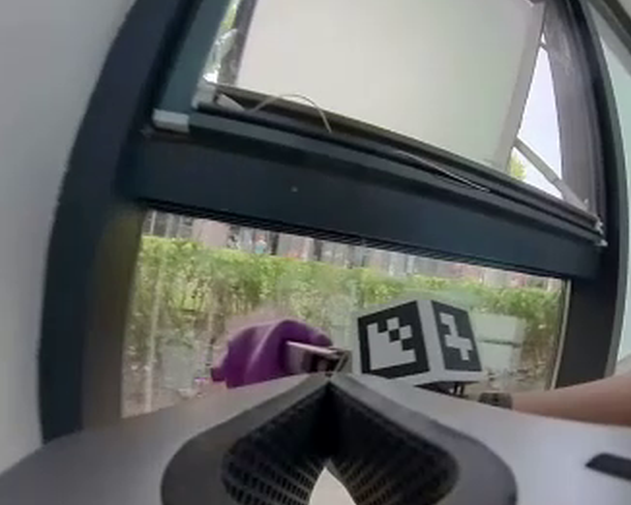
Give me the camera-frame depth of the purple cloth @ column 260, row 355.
~317 millimeters
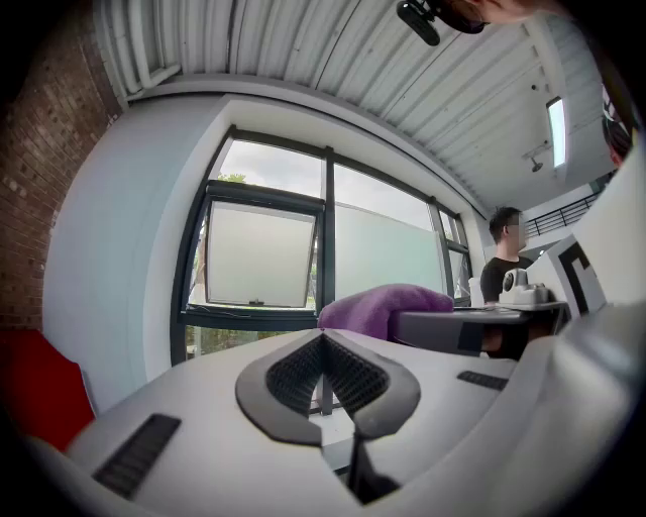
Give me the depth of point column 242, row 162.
~1064 millimeters
